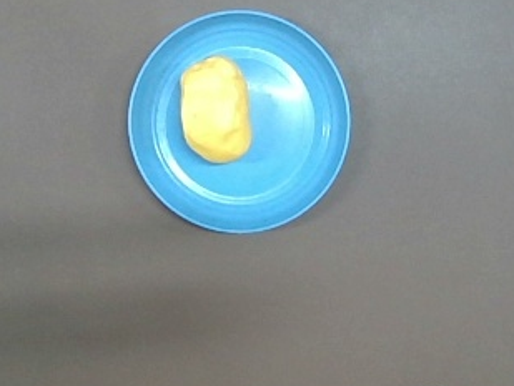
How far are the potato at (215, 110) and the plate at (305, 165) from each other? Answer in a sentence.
The distance separating the potato and the plate is roughly 10.0 cm.
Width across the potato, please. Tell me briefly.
Edge to edge, the potato spans 5.8 cm.
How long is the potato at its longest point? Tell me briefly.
In real life, the potato is about 8.9 cm long.
